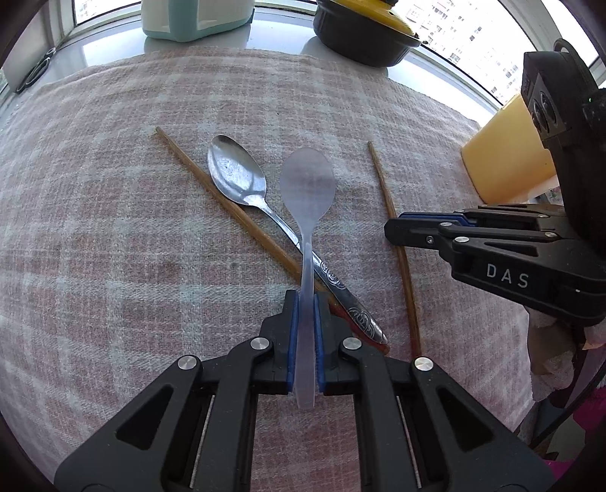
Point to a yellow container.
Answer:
(508,159)

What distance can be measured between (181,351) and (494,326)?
0.894 ft

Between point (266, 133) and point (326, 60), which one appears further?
point (326, 60)

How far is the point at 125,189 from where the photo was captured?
0.118 meters

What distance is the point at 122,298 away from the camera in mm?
99

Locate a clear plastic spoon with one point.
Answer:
(308, 186)

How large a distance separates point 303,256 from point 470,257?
8.9 cm

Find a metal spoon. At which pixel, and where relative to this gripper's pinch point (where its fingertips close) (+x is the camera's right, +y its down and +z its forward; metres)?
(238, 172), offset (-0.040, -0.075, 0.005)

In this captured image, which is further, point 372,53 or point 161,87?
point 372,53

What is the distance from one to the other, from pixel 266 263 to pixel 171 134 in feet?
0.388

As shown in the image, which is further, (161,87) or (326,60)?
(326,60)

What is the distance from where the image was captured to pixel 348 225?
0.505 feet

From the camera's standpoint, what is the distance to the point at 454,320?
0.156 metres

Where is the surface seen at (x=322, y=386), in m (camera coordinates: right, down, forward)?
(0.006, 0.049, 0.067)

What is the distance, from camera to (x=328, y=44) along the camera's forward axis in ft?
0.803

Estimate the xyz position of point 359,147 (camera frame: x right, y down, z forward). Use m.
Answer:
(0.047, -0.077, 0.183)

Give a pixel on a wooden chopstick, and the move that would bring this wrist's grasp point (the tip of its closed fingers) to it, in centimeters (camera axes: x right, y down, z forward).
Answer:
(212,189), offset (-5.5, -6.5, 0.2)

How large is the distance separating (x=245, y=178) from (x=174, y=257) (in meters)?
0.064

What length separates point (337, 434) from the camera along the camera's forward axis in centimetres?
10.6

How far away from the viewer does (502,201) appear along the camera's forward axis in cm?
20.7

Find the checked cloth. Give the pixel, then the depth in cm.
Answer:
(113, 226), 10.9 cm

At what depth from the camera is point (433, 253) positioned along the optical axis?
170mm
